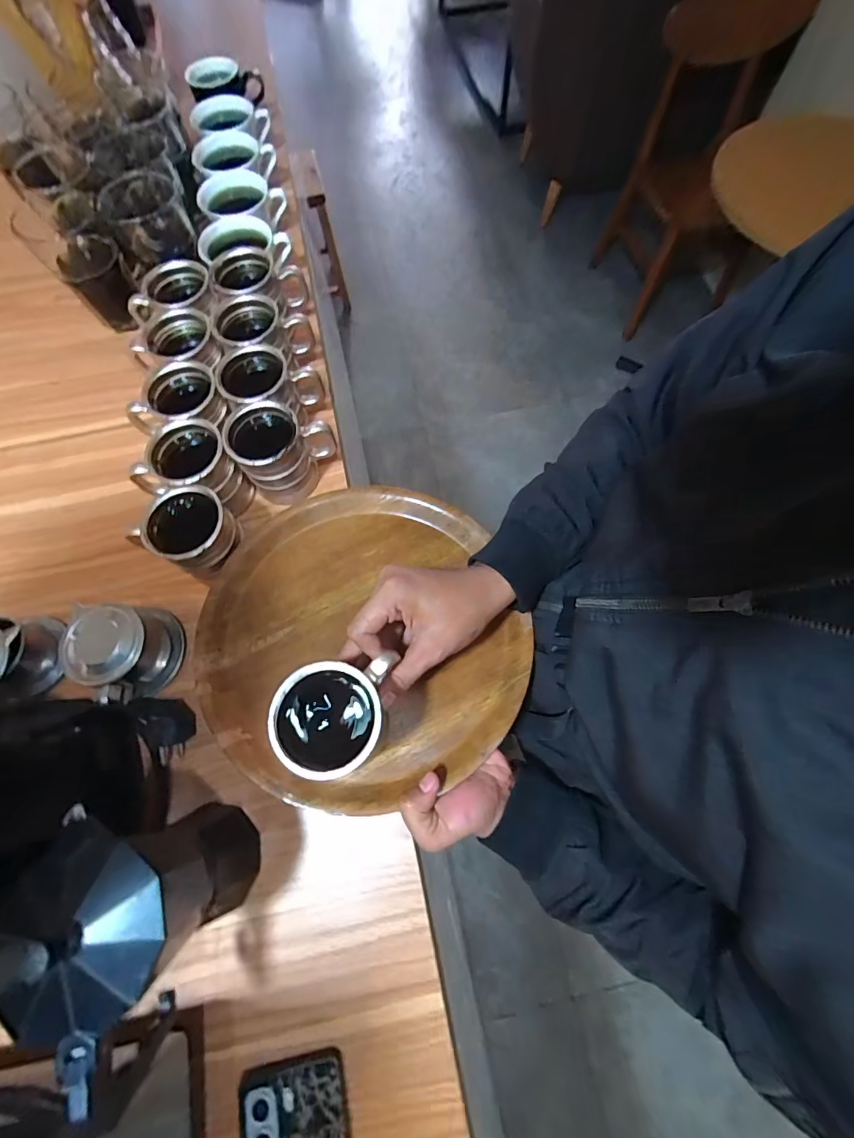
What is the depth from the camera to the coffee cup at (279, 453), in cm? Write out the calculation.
Edges: (227, 419), (319, 476)
Actual span parallel to the image plane ~ 11.7 cm
Span in pixels = sqrt((319 - 227)**2 + (476 - 419)**2) = 108 px
Focal length ~ 440 px
Depth = focal length * actual span / span in pixels = 440 * 11.7 / 108 = 47.7 cm
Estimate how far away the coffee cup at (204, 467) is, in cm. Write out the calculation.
Edges: (134, 468), (253, 498)
Actual span parallel to the image plane ~ 13.1 cm
Span in pixels = sqrt((253 - 134)**2 + (498 - 468)**2) = 123 px
Depth = focal length * actual span / span in pixels = 440 * 13.1 / 123 = 46.9 cm
